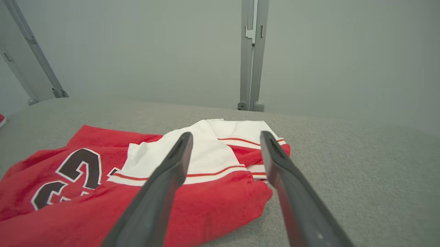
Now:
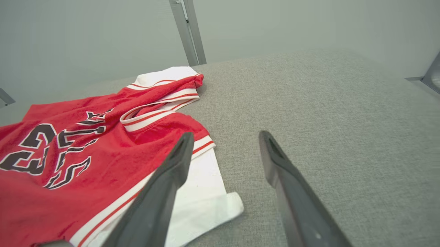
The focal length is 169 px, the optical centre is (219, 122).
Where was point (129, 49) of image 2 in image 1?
[186, 70]
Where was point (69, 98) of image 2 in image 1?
[121, 118]
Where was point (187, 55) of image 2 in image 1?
[241, 90]
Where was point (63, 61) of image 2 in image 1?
[119, 65]
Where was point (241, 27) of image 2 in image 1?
[307, 77]
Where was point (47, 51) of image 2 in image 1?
[108, 53]
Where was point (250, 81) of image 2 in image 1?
[344, 169]
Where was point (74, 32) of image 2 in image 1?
[139, 42]
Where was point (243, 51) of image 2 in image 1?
[302, 100]
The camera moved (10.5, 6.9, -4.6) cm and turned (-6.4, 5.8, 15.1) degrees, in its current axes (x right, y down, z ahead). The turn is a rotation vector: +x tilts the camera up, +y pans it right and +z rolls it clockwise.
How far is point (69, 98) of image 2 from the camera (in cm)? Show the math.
Same point in image 1: (121, 118)
Lens distortion: too large to triangulate
Estimated depth ~ 38.6 cm
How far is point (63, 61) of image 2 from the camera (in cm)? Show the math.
Same point in image 1: (119, 65)
Lens distortion: too large to triangulate
Estimated depth ~ 69.6 cm
